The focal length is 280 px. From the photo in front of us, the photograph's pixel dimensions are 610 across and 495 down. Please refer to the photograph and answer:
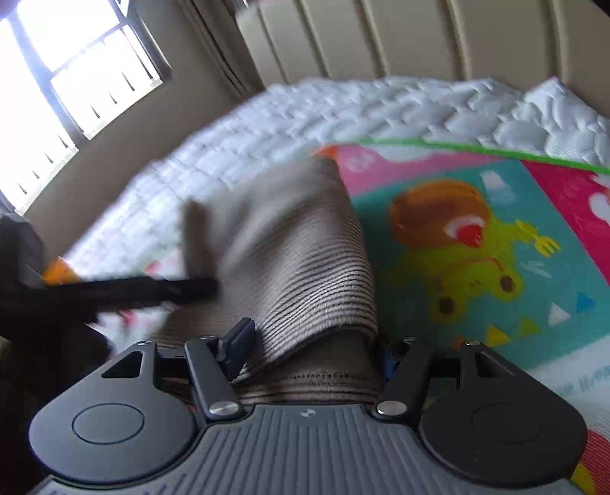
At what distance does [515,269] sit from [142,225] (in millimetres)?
555

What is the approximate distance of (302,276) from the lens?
12.8cm

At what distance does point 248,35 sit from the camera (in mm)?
704

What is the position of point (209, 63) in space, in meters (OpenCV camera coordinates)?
(-0.577, -1.143, 1.309)

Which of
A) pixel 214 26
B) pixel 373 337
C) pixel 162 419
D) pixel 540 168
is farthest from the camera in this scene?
pixel 214 26

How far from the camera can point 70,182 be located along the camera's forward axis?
1.138 metres

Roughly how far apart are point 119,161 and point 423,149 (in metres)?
1.614

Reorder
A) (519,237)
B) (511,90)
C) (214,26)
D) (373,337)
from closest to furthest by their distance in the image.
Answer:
1. (373,337)
2. (519,237)
3. (511,90)
4. (214,26)

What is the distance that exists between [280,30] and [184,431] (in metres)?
0.873

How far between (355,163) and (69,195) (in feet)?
5.420

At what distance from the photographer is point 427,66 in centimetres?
41.3

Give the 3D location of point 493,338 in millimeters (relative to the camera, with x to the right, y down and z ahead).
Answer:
(111, 48, 139)

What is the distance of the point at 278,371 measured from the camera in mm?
115

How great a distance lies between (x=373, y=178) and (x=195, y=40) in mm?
1652

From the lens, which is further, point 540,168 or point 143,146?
point 143,146

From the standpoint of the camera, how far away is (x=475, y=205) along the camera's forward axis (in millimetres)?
203

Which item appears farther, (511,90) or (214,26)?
(214,26)

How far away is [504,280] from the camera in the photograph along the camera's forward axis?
0.156 metres

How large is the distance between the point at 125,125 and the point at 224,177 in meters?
1.326

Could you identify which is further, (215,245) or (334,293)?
(215,245)

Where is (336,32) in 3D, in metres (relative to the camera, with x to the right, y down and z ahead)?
(0.065, -0.517, 0.498)

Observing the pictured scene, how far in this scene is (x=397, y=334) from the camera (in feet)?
0.568

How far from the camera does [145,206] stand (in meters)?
0.539
